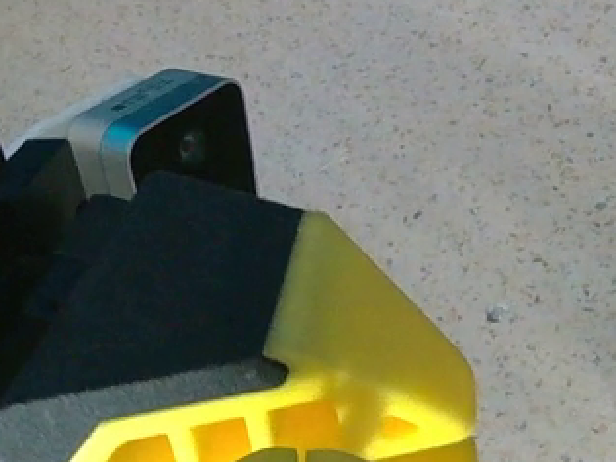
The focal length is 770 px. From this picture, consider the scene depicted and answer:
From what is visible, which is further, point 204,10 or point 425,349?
point 204,10

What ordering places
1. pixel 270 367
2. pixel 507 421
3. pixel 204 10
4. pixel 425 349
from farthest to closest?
1. pixel 204 10
2. pixel 507 421
3. pixel 425 349
4. pixel 270 367

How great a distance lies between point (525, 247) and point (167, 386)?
28.7 cm

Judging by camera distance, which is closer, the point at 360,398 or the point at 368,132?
the point at 360,398

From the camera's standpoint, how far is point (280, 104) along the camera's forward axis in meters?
0.440

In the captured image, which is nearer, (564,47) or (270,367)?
(270,367)

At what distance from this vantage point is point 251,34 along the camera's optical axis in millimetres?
472

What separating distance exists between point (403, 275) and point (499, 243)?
0.156 ft

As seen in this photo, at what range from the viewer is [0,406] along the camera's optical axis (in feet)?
0.317

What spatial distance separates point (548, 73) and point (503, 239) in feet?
0.318

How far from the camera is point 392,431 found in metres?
0.115

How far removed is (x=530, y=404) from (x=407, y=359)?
0.766 ft

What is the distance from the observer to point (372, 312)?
0.386ft

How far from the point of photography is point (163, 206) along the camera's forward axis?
0.132 m

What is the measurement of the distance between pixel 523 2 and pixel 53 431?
38.6 centimetres

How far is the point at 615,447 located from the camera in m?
0.311

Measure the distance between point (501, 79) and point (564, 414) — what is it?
0.175m

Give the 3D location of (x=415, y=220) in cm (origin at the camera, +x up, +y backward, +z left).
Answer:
(0.6, -38.2, -5.3)

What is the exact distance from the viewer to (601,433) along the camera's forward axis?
31.5 cm

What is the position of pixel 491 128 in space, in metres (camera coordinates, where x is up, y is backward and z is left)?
(0.053, -0.392, -0.094)

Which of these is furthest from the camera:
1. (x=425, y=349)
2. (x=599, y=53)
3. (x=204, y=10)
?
(x=204, y=10)

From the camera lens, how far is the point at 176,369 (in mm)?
99

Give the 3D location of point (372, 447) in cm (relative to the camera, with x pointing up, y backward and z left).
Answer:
(-3.2, -11.3, -0.9)
